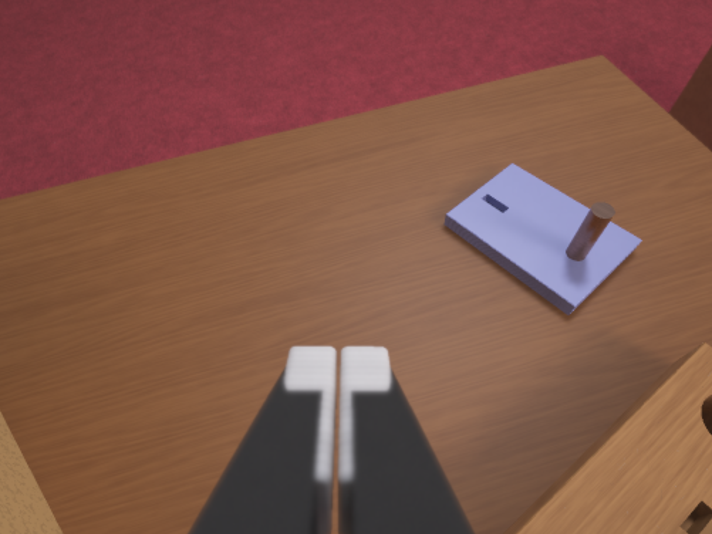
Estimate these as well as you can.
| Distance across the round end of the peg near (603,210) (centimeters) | 1.2 |
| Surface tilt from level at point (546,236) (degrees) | 0 |
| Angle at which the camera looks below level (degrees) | 55 |
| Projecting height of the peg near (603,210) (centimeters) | 3.9 |
